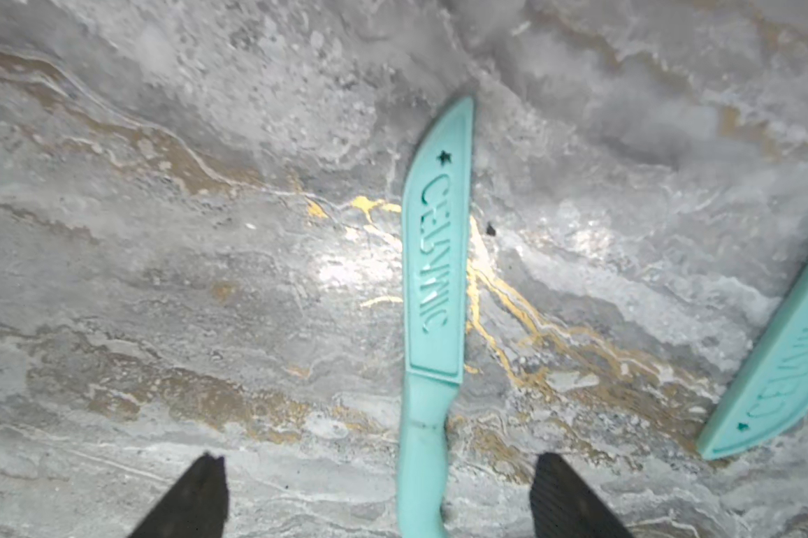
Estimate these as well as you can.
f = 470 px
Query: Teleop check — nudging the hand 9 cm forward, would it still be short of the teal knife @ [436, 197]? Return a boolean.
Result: false
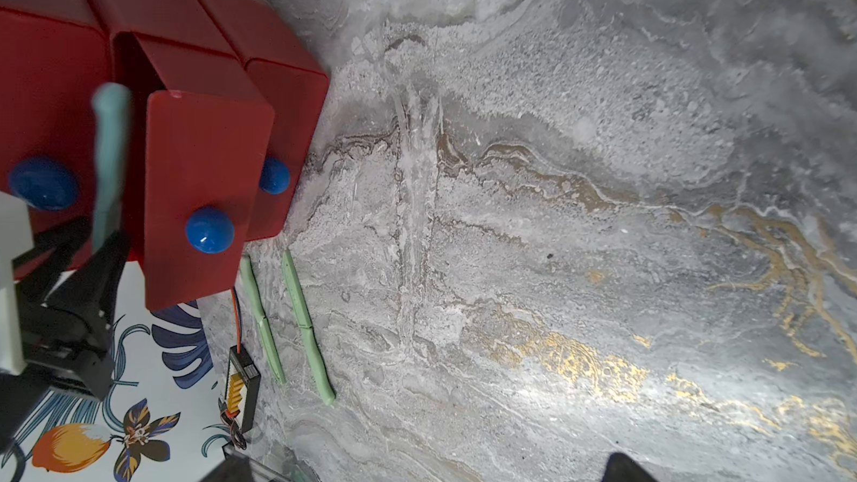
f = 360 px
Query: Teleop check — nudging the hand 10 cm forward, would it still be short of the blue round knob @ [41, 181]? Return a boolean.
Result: true
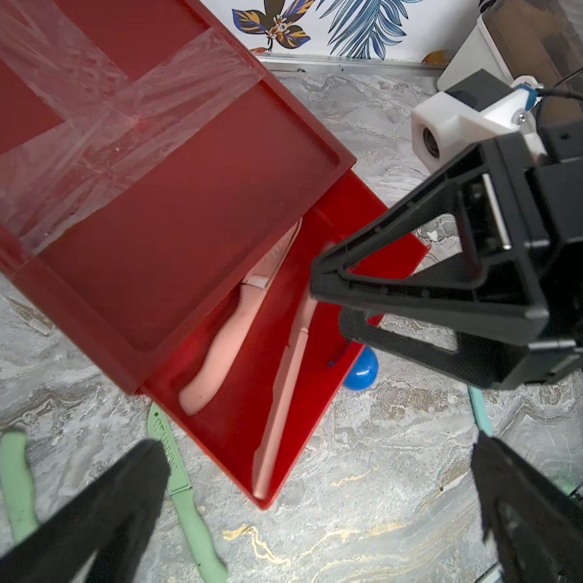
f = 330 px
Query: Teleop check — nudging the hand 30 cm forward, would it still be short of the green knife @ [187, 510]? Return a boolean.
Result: false
